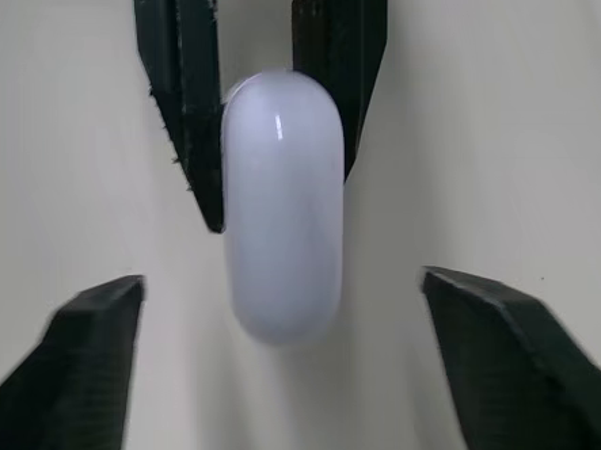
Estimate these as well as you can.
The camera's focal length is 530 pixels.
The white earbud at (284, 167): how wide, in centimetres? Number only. 2.0
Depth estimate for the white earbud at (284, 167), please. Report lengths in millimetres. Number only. 86
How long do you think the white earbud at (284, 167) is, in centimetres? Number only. 4.8
